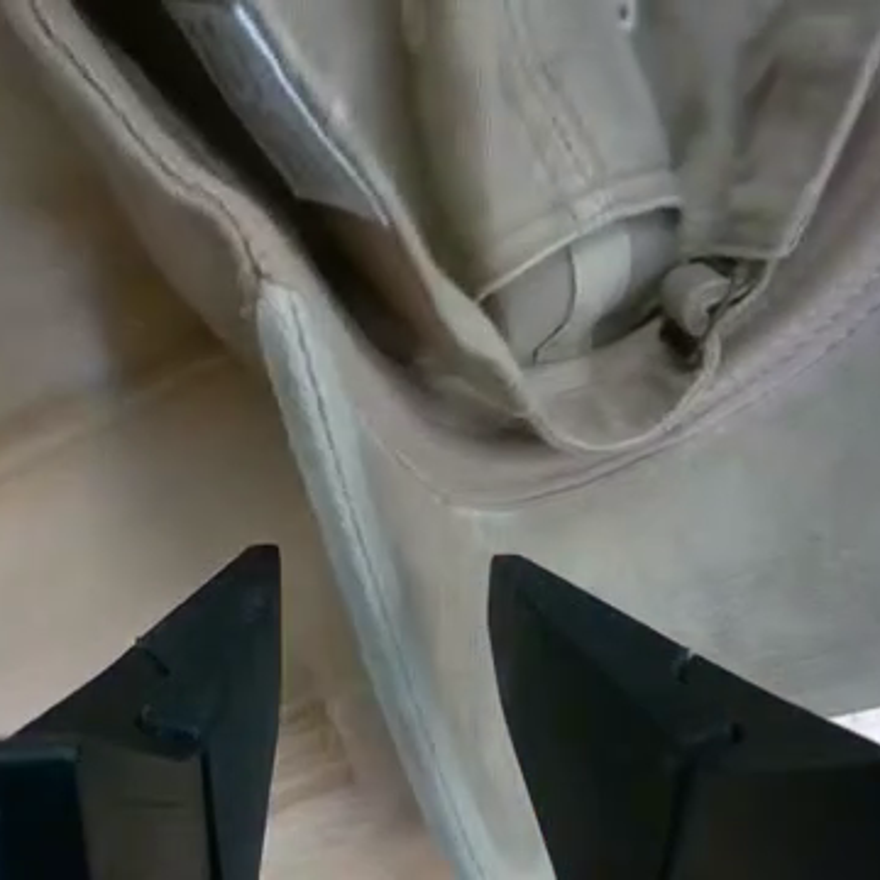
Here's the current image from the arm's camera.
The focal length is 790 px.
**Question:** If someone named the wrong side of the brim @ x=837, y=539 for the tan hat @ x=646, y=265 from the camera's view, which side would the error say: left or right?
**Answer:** right

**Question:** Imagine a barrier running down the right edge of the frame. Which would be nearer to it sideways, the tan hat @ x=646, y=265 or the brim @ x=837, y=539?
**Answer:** the brim

